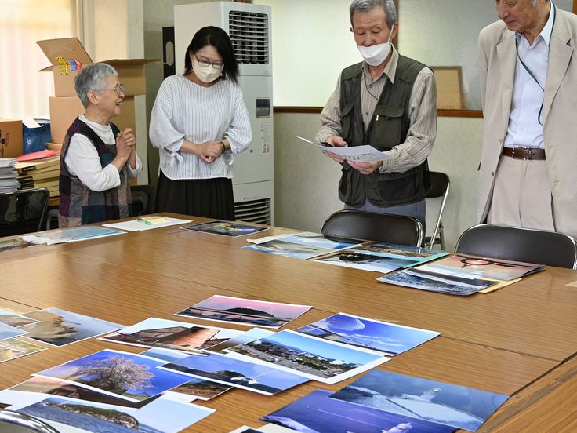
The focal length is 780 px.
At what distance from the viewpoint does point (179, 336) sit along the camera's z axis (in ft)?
6.03

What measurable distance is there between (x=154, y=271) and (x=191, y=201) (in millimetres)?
1714

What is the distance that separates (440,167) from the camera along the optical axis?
5.78 m

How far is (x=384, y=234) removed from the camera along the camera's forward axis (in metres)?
3.20

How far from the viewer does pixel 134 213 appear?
435 cm

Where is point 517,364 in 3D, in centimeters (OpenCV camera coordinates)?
(48, 31, 163)

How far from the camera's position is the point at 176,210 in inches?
165

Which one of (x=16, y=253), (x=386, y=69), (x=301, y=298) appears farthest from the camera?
(x=386, y=69)

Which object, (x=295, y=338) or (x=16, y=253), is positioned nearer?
(x=295, y=338)

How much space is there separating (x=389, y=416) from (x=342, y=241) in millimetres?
1646

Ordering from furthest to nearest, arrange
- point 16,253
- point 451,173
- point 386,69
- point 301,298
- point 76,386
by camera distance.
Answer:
point 451,173 > point 386,69 > point 16,253 > point 301,298 > point 76,386

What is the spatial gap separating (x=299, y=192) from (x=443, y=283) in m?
4.52

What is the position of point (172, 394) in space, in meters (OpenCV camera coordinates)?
(-0.22, 0.34, 1.49)

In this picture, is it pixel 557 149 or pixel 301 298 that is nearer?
pixel 301 298

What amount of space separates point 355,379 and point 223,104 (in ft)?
9.38

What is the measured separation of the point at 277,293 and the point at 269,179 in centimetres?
420

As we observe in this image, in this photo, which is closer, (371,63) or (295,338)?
(295,338)

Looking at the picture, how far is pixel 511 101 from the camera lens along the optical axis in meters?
3.08

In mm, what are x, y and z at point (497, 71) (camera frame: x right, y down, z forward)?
(850, -588, 3148)

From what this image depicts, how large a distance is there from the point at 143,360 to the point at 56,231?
1.70m

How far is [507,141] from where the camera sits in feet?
10.2

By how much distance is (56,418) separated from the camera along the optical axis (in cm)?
140

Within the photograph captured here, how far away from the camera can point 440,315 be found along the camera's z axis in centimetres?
200
